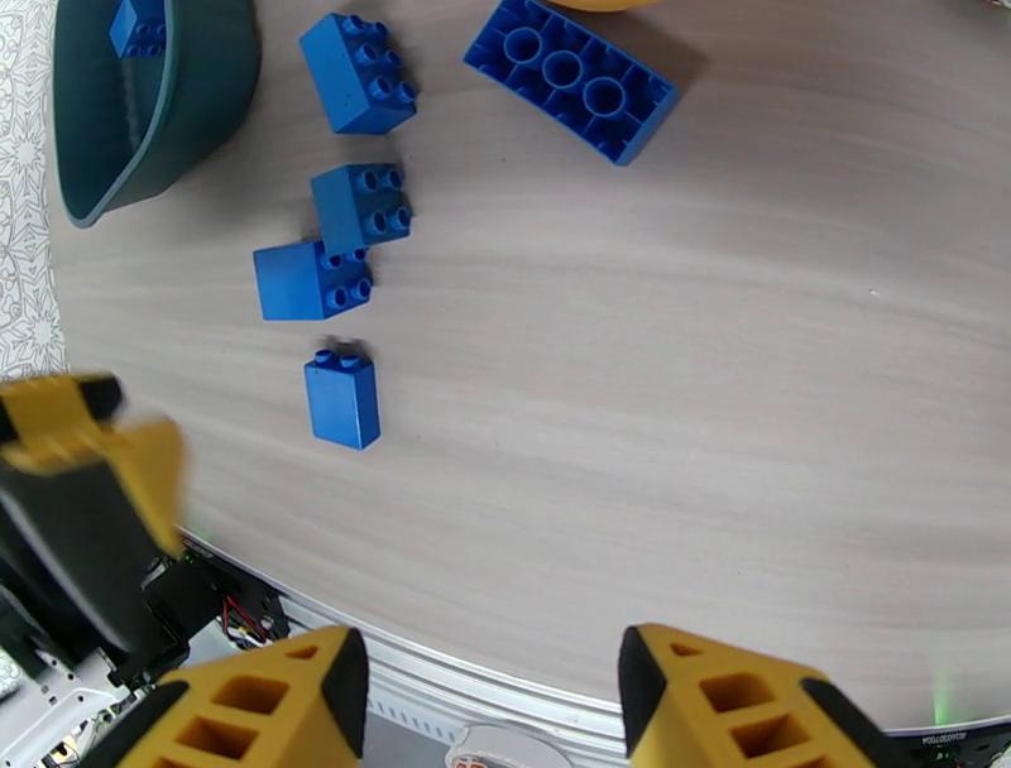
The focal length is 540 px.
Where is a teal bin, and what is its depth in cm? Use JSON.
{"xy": [134, 121], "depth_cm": 25.1}
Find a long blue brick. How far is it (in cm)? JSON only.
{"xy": [545, 57], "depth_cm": 14.2}
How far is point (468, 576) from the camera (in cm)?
26.4
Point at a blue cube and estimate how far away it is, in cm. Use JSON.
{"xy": [339, 379], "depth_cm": 22.9}
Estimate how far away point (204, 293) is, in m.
0.276
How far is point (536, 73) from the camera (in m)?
0.150
